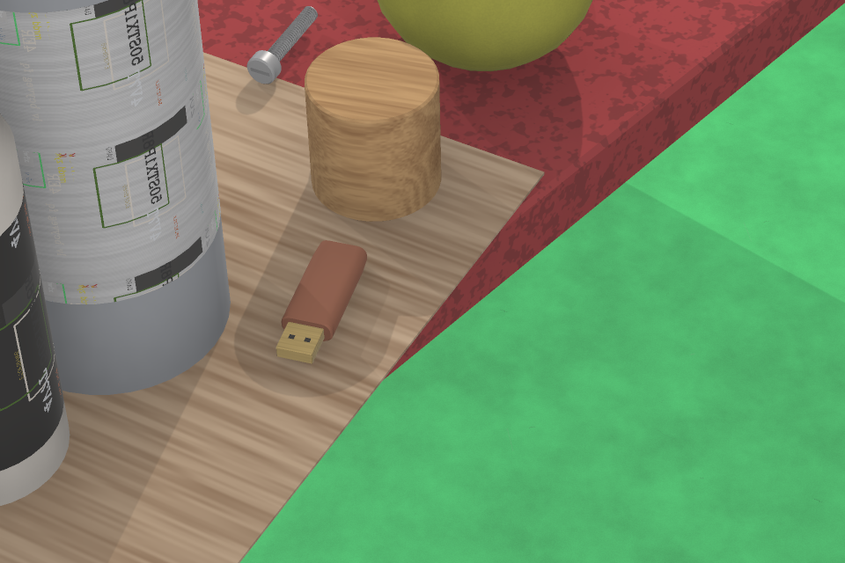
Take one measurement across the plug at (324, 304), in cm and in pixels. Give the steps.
Physical size ≈ 1.7 cm
Opposite edges: (296, 290), (343, 313)
Apparent size = sqrt((343 - 296)^2 + (313 - 290)^2) = 52 px
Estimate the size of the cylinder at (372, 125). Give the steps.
Physical size ≈ 6.1 cm
Opposite edges: (371, 38), (374, 221)
Apparent size = sqrt((374 - 371)^2 + (221 - 38)^2) = 183 px
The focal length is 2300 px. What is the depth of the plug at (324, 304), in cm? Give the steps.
Depth = focal length * physical size / apparent size = 2300 * 1.7 / 52 = 75.2 cm
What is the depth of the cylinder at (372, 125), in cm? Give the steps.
Depth = focal length * physical size / apparent size = 2300 * 6.1 / 183 = 76.7 cm
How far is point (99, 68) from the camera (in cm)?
63.3
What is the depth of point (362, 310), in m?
0.745
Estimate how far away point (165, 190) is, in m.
0.675
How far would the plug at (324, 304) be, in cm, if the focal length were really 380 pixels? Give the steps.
Depth = focal length * physical size / apparent size = 380 * 1.7 / 52 = 12.4 cm
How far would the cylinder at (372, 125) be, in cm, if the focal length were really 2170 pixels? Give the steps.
Depth = focal length * physical size / apparent size = 2170 * 6.1 / 183 = 72.3 cm
